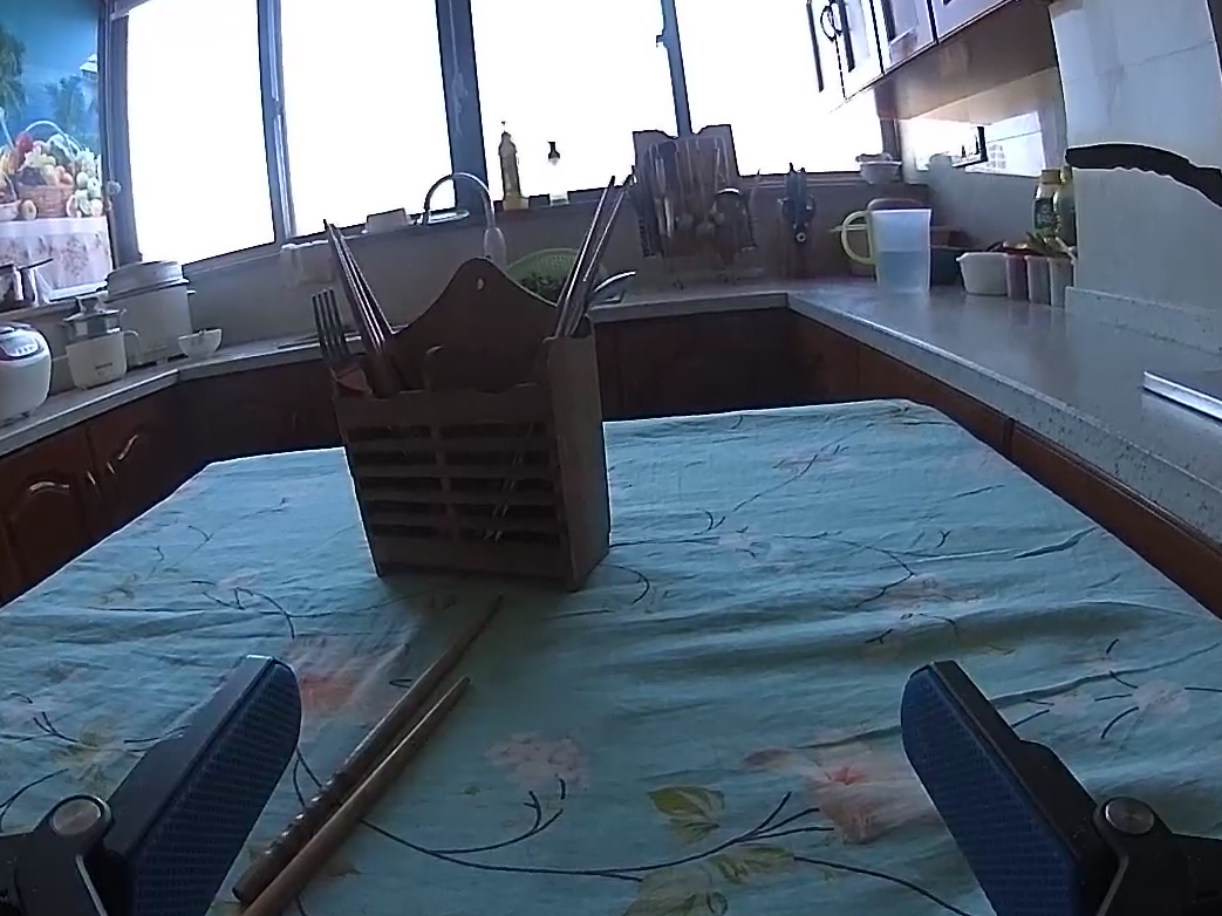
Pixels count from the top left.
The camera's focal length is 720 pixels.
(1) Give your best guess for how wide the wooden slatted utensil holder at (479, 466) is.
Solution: ~0.148 m
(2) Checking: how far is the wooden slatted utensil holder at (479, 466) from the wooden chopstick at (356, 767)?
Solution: ~0.175 m
